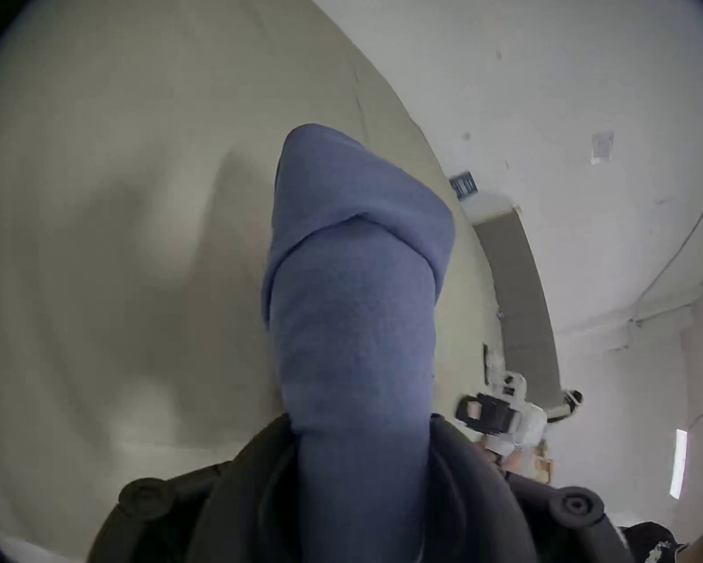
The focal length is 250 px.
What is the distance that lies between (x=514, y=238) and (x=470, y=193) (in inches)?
14.45

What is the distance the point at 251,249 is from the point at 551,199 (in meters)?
1.796

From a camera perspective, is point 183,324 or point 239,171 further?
point 239,171

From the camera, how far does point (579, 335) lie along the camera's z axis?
3.745 meters

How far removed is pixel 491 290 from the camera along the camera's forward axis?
3.685ft

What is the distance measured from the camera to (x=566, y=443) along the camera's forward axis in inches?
121.04

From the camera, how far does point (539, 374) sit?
0.907 m

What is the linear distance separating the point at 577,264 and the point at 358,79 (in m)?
2.629

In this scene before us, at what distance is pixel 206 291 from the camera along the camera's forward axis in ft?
0.430

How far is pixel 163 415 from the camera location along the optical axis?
0.091 metres

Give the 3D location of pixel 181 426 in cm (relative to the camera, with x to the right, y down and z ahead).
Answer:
(-8.9, 7.2, 9.6)

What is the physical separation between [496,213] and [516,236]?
219mm

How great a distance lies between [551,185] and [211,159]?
5.625 ft

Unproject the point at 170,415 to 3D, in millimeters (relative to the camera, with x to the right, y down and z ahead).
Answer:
(-93, 65, 94)

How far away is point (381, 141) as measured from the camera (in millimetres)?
441

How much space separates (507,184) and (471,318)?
3.277ft

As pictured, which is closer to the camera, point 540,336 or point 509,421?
point 509,421

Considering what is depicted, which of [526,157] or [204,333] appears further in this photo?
[526,157]

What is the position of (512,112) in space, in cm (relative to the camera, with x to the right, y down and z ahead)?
(70.2, -78.1, 81.6)

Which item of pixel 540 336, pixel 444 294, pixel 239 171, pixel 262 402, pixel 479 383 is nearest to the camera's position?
pixel 262 402

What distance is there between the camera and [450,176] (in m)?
1.225

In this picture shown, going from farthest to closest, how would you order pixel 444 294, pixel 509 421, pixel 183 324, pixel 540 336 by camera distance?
pixel 540 336 → pixel 444 294 → pixel 509 421 → pixel 183 324

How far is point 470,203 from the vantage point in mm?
1393
